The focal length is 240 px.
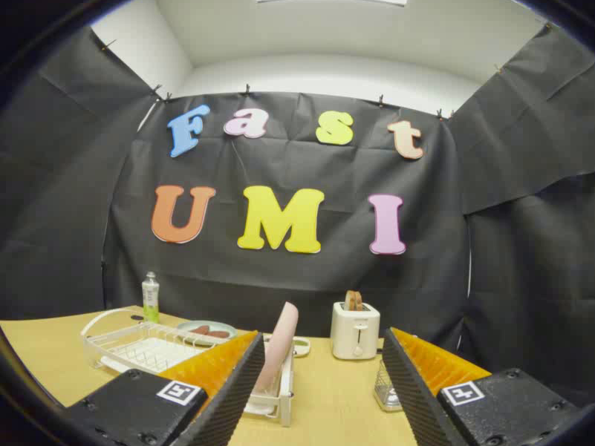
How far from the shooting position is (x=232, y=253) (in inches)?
38.14

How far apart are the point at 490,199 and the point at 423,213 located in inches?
13.73

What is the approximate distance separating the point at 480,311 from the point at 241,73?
2.35 metres

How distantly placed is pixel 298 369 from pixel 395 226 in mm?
795

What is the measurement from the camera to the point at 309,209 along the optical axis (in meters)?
1.03

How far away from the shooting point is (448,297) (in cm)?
89.2

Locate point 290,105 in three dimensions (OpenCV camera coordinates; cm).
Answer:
(-6.1, -73.4, 115.7)

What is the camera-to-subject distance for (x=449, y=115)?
47.15 inches

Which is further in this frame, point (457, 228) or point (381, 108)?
point (381, 108)

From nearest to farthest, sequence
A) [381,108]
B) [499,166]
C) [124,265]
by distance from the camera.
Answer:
[499,166] → [124,265] → [381,108]

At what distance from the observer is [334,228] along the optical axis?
101.6cm

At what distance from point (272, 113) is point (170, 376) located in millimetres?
1302

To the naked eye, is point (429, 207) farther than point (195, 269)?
Yes

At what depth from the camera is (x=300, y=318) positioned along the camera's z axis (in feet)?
2.93

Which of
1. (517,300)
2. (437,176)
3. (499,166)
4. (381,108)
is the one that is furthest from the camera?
(381,108)

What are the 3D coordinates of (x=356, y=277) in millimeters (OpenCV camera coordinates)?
(244, 261, 949)

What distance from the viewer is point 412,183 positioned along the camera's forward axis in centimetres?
105.4

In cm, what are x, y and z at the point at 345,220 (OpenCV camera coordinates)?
(20.8, -1.6, 102.8)

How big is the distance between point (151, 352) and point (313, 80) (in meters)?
1.87

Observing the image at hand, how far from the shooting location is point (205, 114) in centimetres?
110.6

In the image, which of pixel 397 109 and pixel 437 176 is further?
pixel 397 109

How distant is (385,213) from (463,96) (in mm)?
1439

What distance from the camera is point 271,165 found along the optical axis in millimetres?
1074
